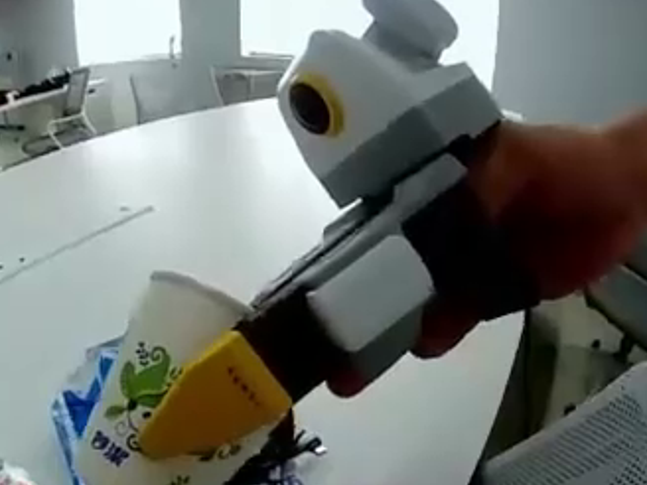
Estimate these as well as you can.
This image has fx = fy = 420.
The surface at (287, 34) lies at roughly 2.69 metres from the camera.
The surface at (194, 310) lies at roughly 0.12 metres from the camera.
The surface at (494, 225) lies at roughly 0.14 metres from the camera.
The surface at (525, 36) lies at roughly 1.90 metres from the camera.
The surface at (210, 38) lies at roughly 2.89 metres from the camera.
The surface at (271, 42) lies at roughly 2.76 metres from the camera.
